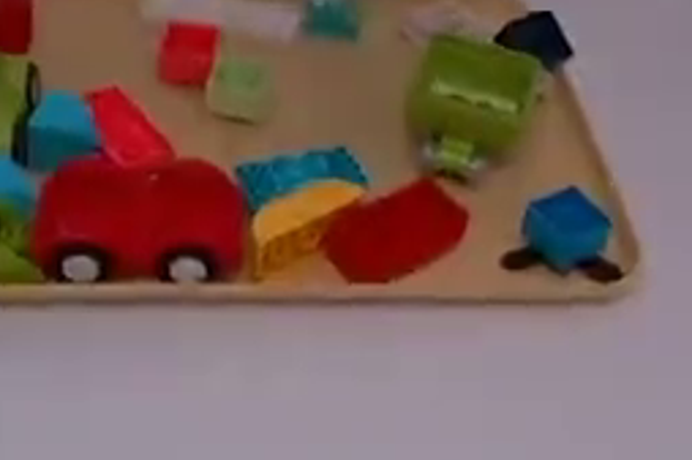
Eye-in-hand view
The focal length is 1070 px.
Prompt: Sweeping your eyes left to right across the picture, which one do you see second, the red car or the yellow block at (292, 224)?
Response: the yellow block

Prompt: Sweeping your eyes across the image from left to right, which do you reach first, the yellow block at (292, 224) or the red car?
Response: the red car

